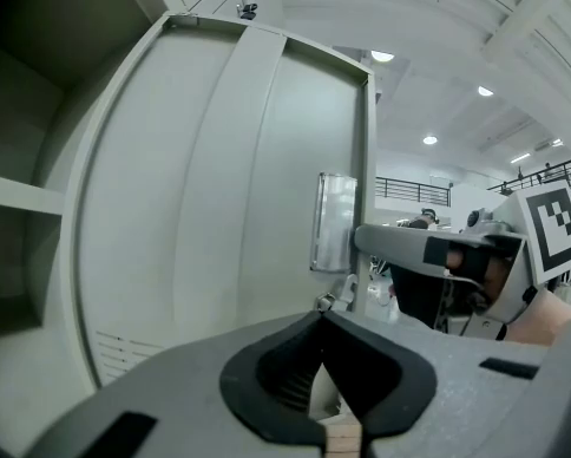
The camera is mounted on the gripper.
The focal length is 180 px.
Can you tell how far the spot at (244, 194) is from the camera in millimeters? About 156 millimeters from the camera.
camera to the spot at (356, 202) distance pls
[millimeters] I'd say 153 millimeters.
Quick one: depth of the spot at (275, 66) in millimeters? Estimated at 165 millimeters.
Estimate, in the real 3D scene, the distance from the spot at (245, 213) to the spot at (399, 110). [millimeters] 6245 millimeters
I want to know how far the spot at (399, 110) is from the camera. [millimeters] It's about 4040 millimeters away.
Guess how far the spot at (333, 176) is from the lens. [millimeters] Close to 156 millimeters.
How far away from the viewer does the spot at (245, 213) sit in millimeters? Around 155 millimeters.
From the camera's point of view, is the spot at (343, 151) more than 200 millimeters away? Nope.
